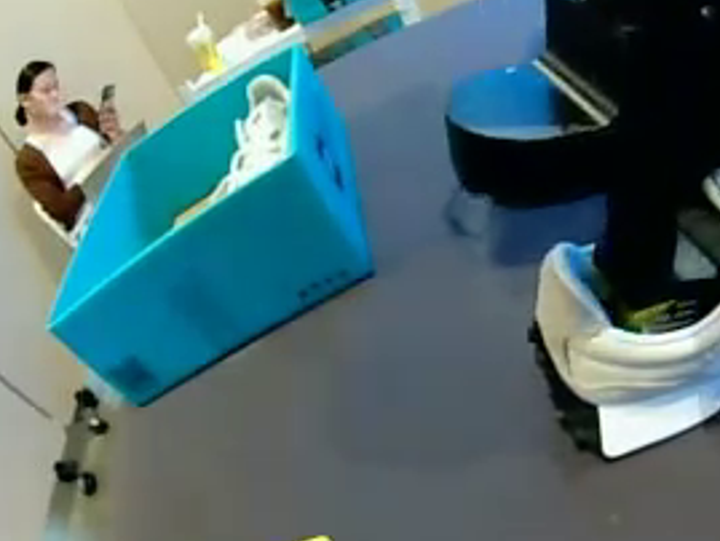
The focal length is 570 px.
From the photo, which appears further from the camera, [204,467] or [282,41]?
[282,41]

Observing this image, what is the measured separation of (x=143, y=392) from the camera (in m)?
0.555

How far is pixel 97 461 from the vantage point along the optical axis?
197.9 centimetres

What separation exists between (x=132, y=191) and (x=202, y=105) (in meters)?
0.149

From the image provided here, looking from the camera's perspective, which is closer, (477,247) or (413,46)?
(477,247)

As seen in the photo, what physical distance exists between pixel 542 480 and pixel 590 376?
8.5 cm

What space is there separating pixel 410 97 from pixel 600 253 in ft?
1.782

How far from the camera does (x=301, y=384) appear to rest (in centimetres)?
46.6

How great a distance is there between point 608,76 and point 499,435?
24.1 cm

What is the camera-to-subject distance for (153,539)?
0.436 metres

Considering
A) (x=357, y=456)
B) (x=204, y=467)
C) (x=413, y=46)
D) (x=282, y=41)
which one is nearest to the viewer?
(x=357, y=456)

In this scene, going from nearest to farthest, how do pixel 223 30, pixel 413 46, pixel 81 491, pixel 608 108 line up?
pixel 608 108 < pixel 413 46 < pixel 81 491 < pixel 223 30

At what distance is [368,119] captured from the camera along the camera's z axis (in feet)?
2.499

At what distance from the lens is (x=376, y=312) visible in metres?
0.478

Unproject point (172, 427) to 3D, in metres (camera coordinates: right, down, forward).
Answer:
(-0.191, 0.142, 0.520)

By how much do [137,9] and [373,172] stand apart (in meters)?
2.344

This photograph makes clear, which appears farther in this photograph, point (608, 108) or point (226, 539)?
point (226, 539)

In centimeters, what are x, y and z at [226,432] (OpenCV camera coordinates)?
(-12.3, 13.4, 47.5)

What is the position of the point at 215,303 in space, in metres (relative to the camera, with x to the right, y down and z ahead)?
(-0.134, 0.027, 0.507)

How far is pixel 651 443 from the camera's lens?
0.922ft

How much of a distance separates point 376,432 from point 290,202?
0.630 ft

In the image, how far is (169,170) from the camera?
80.4cm

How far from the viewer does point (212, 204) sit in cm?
44.7
